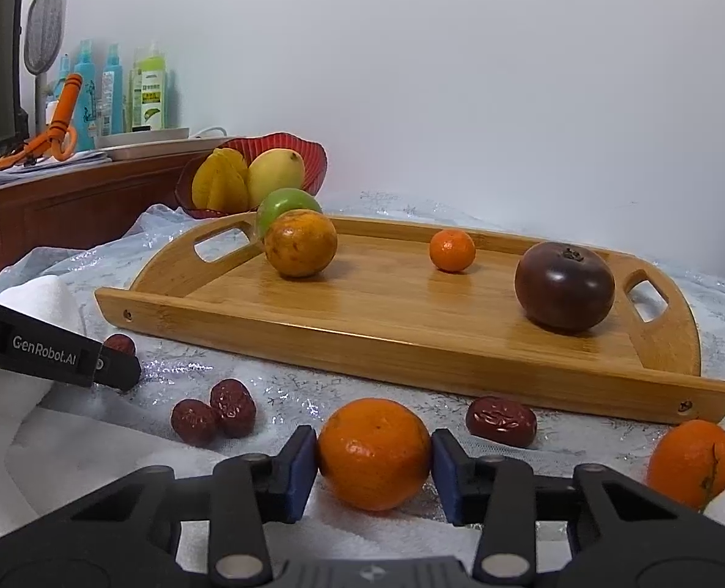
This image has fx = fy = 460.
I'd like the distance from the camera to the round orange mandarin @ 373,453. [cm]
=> Approximately 12.4 cm.
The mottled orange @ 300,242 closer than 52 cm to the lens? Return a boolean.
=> True
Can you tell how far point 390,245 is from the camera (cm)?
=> It's about 42.7 cm away.
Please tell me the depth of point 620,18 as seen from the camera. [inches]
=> Roughly 21.1 in.
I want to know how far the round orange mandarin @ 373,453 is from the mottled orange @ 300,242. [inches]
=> Around 8.3 in.
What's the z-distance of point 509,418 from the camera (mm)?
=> Roughly 174 mm from the viewpoint.
